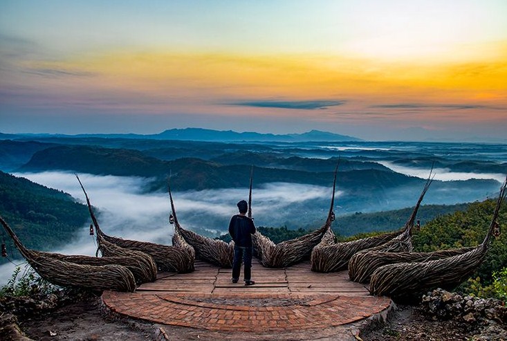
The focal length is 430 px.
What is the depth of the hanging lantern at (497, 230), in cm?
644.1
